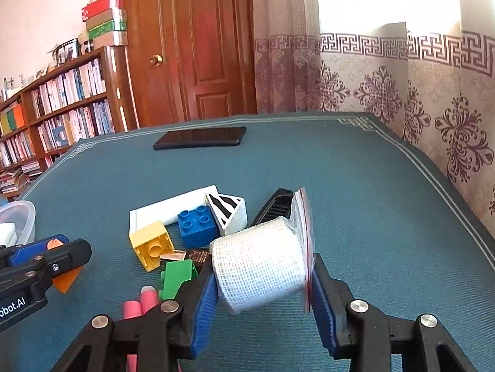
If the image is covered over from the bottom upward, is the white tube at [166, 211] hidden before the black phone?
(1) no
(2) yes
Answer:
(2)
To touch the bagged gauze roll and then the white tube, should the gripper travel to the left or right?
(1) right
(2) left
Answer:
(2)
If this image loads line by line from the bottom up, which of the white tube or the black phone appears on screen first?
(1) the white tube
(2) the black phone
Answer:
(1)
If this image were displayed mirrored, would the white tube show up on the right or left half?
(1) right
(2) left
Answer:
(1)
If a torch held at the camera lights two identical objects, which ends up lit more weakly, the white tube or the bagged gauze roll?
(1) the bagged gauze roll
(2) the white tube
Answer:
(2)
